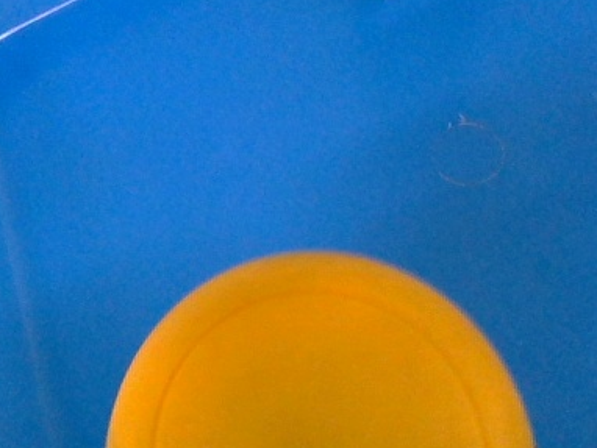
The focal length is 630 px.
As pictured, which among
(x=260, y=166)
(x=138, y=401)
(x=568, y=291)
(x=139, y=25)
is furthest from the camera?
(x=139, y=25)

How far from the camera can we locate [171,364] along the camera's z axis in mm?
65

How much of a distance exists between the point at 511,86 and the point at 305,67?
53 millimetres

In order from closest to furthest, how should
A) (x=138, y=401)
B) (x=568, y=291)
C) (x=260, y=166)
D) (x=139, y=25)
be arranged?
(x=138, y=401), (x=568, y=291), (x=260, y=166), (x=139, y=25)

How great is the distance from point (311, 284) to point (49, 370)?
10.3 cm

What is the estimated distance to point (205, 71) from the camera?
0.17 metres

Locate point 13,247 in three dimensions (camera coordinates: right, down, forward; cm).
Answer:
(-7.6, 0.6, 16.1)

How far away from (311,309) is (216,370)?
0.01 meters

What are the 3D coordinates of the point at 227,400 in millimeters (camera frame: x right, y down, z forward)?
(-7, 18, 64)

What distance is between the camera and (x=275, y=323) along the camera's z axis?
66 mm

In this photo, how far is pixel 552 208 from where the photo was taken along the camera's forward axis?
143 millimetres

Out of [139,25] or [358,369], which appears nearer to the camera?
[358,369]

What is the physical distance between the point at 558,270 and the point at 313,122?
0.07 metres

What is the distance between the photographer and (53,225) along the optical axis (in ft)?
0.54

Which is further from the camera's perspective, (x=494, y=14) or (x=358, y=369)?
(x=494, y=14)

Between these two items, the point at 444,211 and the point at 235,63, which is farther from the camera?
the point at 235,63

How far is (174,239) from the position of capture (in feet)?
0.51

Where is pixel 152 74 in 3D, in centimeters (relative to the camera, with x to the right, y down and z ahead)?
(-4.3, -4.4, 17.8)

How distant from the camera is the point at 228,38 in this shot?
0.584ft

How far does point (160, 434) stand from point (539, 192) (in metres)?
0.11

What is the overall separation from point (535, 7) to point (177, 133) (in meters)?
0.10

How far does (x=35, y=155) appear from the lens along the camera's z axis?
0.573 feet

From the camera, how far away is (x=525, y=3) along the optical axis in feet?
0.55
